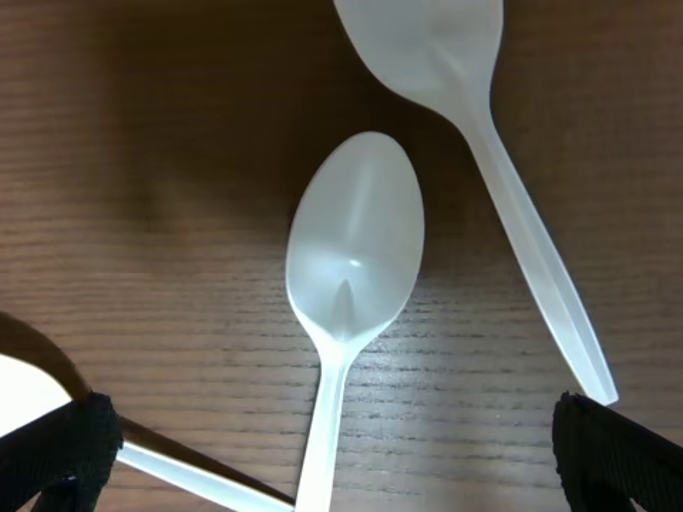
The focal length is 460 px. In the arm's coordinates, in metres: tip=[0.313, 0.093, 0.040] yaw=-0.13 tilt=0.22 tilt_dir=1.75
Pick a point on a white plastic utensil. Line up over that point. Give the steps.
White plastic utensil: at (426, 41)
Going straight down, the gripper lands at: (337, 327)
Error right in the picture ≈ 0.023 m
Error up in the picture ≈ 0.081 m
Picture right, in the arm's axes = (cos(yaw), sin(yaw)) = (cos(-0.13), sin(-0.13)) = (0.992, -0.130)
Picture up, in the arm's axes = (-sin(yaw), cos(yaw)) = (0.130, 0.992)
Move = error right × picture right + error up × picture up = 0.023 × (0.992, -0.130) + 0.081 × (0.130, 0.992) = (0.033, 0.077) m
Target = tip + move = (0.313, 0.093) + (0.033, 0.077) = (0.346, 0.170) m
Length of the move = √(0.033² + 0.077²) = 0.084 m
Lined up to begin with (within 0.02 m)? 0.084 ≥ 0.02, so no
